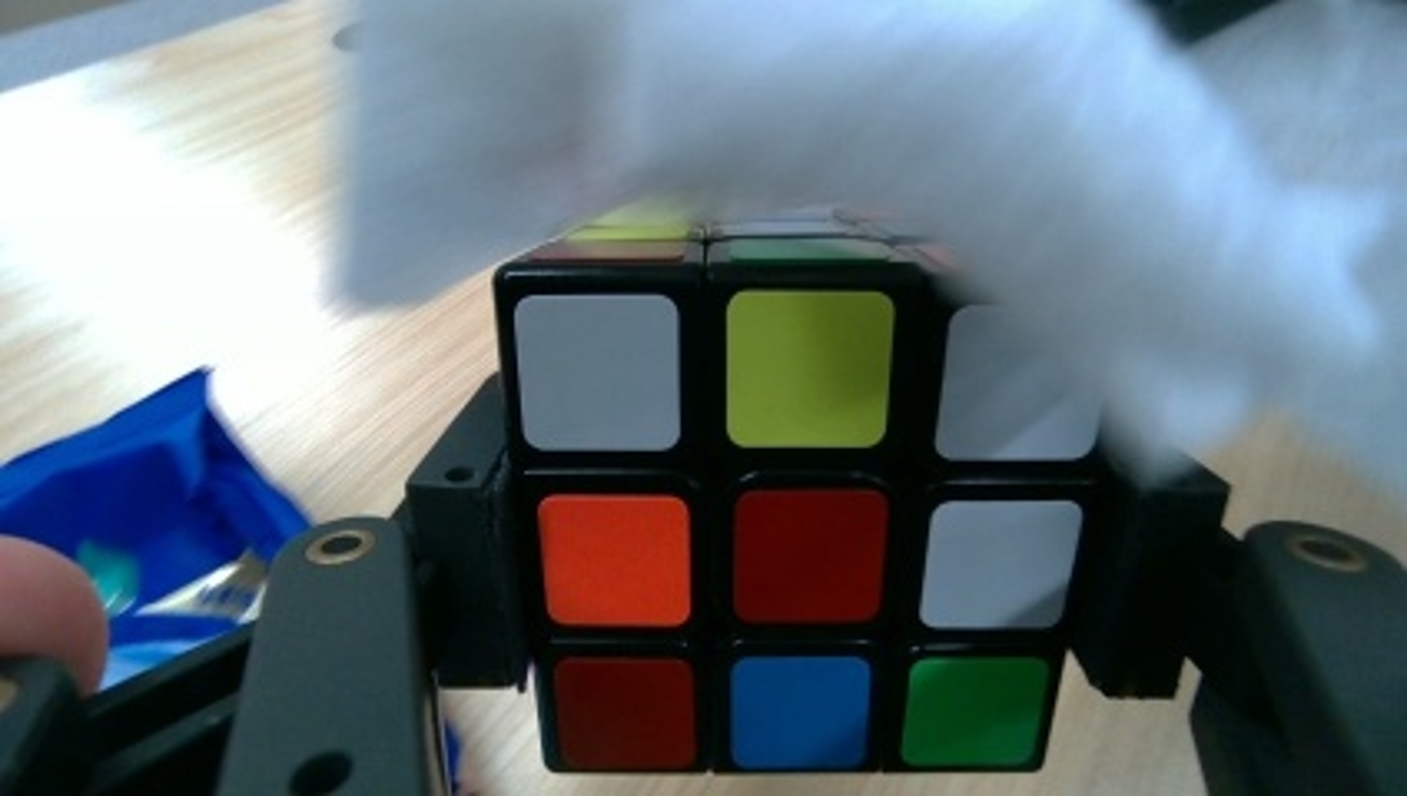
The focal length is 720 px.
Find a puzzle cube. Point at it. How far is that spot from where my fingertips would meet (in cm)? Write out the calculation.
Where the fingertips would meet: at (767, 439), depth: about 11.2 cm
Puzzle cube: at (801, 525), depth: about 7.6 cm
Forward = object depth - fingertip depth = 7.6 - 11.2 = -3.6 cm
Right of the fingertips: about 0.0 cm
Down from the fingertips: about 0.7 cm
Distance = sqrt(forward^2 + right^2 + down^2) = sqrt((-3.6)^2 + 0.0^2 + 0.7^2) = 3.7 cm
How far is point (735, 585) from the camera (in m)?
0.077
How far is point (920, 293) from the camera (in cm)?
6.9
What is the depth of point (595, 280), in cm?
7.0
